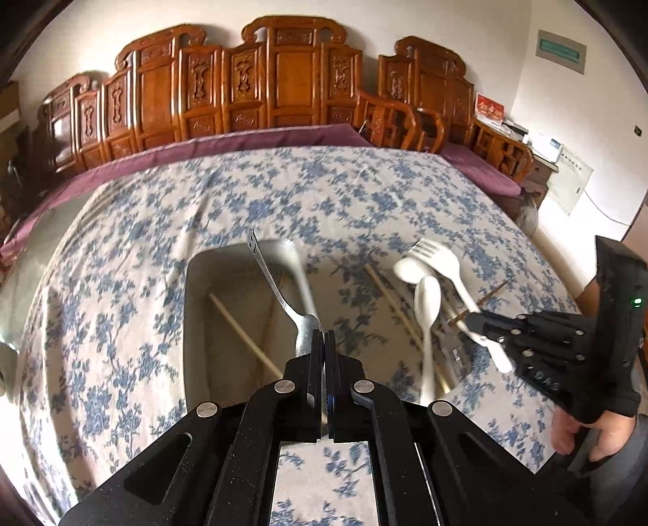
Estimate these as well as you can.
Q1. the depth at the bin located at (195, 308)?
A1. 234 millimetres

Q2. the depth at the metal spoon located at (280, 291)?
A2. 282 millimetres

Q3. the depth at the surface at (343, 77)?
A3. 971 millimetres

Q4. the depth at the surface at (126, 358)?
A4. 210 millimetres

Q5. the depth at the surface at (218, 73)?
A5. 817 millimetres

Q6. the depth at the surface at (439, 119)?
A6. 708 millimetres

